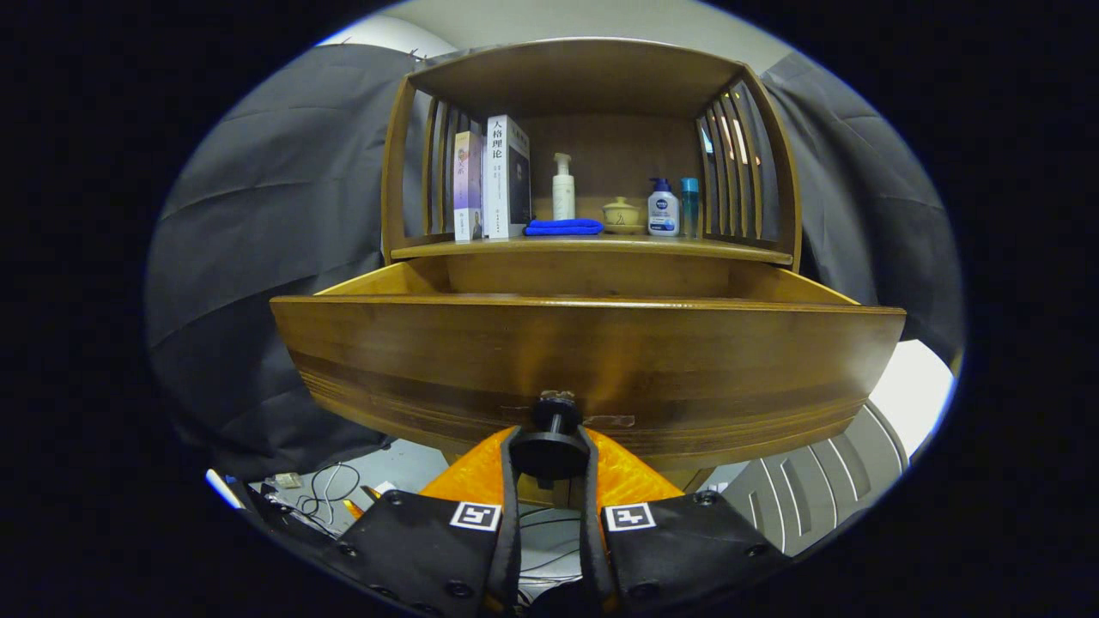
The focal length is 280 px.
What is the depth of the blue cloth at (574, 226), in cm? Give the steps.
Physical size ≈ 13.5 cm
Edge pixels: (525, 227), (603, 226)
Apparent size = √((603 − 525)² + (227 − 226)²) = 78 px
Depth = focal length × physical size / apparent size = 280 × 13.5 / 78 = 48.5 cm
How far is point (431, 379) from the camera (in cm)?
15.1
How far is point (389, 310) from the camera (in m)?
0.135
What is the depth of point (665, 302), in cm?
11.7
